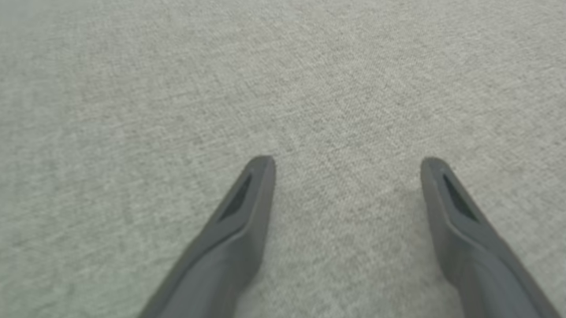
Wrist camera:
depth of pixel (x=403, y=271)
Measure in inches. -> 3.6 inches
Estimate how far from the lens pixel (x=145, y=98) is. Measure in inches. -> 5.7 inches
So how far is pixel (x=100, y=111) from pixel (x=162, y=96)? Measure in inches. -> 0.8 inches
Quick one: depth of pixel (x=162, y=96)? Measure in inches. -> 5.7 inches
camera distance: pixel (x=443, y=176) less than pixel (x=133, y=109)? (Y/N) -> Y
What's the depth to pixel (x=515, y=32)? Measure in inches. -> 6.4 inches
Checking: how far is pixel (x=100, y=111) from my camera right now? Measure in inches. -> 5.6 inches
